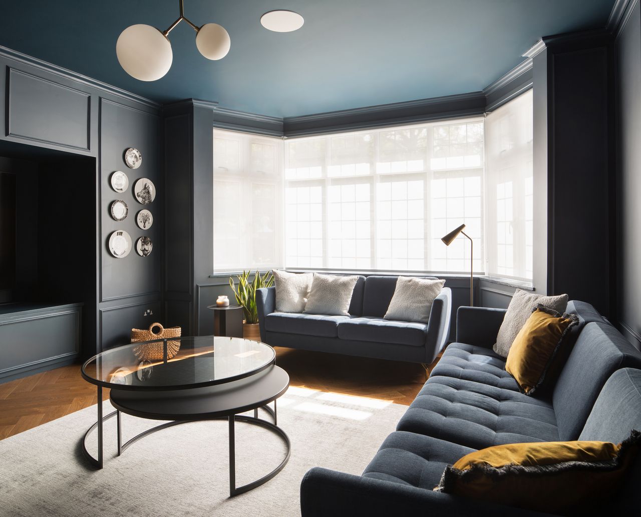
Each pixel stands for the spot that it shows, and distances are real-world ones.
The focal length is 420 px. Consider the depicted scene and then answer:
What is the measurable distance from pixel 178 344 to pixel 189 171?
8.16 feet

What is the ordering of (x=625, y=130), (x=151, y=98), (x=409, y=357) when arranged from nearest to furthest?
(x=625, y=130), (x=409, y=357), (x=151, y=98)

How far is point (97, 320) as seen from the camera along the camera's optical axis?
13.5ft

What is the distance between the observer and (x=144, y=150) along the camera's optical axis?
4.63 metres

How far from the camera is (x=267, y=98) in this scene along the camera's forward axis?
4.65 metres

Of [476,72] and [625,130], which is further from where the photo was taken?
[476,72]

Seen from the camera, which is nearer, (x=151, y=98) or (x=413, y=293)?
(x=413, y=293)

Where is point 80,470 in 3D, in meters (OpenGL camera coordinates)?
(-1.20, -1.05, -2.12)

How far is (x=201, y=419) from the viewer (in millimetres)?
1871

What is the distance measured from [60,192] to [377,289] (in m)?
3.37

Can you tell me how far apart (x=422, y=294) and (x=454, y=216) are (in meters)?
1.28

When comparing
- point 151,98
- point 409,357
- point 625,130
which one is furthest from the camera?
point 151,98

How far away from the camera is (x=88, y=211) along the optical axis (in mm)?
4168

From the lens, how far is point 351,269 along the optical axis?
519cm

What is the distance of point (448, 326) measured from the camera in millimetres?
3994

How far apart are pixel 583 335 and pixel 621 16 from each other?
7.57 feet

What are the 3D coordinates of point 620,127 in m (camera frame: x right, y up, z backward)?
(2.07, 0.90, -2.93)

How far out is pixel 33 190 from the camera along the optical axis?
4363 mm

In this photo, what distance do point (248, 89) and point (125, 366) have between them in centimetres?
310

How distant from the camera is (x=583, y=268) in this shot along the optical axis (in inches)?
126

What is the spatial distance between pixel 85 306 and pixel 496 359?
148 inches

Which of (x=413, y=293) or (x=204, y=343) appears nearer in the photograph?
(x=204, y=343)

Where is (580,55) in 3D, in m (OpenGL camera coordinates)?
(1.96, 1.53, -3.21)
